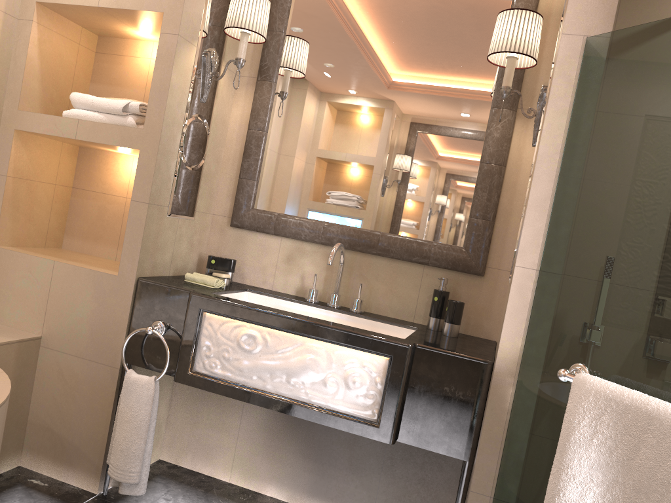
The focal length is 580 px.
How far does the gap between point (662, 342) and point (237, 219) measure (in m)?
2.73

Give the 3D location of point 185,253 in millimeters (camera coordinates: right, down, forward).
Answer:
(-647, 7, 2502)

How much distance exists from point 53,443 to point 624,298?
330 cm

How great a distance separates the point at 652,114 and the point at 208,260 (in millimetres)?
3122

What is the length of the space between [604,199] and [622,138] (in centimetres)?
44

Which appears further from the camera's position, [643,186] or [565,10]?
[643,186]

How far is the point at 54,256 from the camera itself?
2430 millimetres

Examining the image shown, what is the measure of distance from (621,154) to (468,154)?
2.07m

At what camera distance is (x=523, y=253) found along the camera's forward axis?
1.57 m

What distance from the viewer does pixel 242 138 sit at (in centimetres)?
263

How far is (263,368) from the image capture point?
2018 mm

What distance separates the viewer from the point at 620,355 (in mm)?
3608

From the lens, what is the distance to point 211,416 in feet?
8.41

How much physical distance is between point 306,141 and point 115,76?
97 cm

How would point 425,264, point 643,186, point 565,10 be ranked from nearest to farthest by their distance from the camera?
point 565,10, point 425,264, point 643,186

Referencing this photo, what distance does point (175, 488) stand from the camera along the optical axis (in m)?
2.39

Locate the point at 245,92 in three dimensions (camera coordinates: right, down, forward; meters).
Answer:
(-0.41, -0.72, 2.63)

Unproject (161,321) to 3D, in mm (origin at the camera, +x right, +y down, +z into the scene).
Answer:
(-649, 260, 2167)

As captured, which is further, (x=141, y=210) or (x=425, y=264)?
(x=425, y=264)

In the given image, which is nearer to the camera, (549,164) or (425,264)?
(549,164)

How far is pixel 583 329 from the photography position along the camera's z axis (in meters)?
3.67

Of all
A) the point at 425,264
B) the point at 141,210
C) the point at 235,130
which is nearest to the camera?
the point at 141,210

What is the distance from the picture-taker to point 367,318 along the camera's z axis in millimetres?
2317
